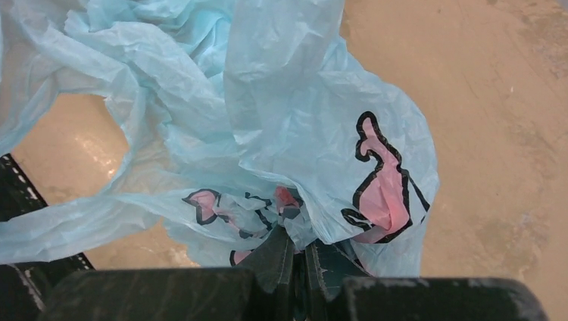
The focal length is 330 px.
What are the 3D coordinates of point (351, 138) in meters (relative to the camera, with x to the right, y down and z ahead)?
(0.023, -0.008, 0.112)

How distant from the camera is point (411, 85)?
42.9cm

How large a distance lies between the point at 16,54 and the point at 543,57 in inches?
22.03

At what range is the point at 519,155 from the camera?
0.409 metres

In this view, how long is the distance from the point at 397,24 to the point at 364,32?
0.159 ft

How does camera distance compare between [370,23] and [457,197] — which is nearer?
[457,197]

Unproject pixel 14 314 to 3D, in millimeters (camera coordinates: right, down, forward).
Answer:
(-311, 178, 394)

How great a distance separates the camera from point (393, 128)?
112 millimetres

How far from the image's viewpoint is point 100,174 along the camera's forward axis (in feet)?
1.394

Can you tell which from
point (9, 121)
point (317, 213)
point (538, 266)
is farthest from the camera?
point (538, 266)

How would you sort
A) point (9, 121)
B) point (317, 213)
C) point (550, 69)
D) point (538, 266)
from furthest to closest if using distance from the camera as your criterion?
point (550, 69), point (538, 266), point (9, 121), point (317, 213)

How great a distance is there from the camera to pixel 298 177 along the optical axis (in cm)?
11.2

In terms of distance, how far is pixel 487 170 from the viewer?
0.408m

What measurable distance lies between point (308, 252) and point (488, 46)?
0.472 metres

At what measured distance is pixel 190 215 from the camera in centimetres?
15.0

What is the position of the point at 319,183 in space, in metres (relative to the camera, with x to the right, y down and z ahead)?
(0.012, 0.008, 0.110)

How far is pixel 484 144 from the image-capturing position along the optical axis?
413 mm

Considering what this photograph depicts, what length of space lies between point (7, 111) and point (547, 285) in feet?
1.763

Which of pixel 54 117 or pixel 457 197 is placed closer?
pixel 457 197

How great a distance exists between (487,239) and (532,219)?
0.066 meters

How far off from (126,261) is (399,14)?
0.478 metres

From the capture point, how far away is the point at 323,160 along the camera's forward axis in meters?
0.112
